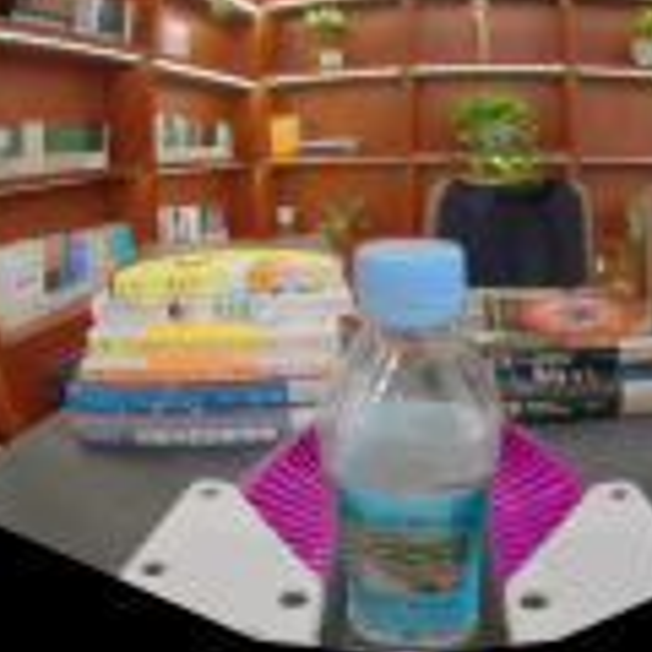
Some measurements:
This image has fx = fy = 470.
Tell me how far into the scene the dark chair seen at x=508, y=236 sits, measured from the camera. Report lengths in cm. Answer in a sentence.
The distance from the camera to the dark chair seen at x=508, y=236 is 91.0cm.
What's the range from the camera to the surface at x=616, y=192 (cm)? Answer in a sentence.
In this image, the depth of the surface at x=616, y=192 is roughly 198.0cm.
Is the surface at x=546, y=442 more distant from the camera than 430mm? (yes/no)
no
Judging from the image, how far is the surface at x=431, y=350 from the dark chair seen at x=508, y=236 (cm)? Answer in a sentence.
The segment joining the surface at x=431, y=350 and the dark chair seen at x=508, y=236 has a length of 89.4cm.
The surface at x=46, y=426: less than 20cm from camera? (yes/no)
no
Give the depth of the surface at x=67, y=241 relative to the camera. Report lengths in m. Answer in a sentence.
Measured from the camera, the surface at x=67, y=241 is 1.511m away.
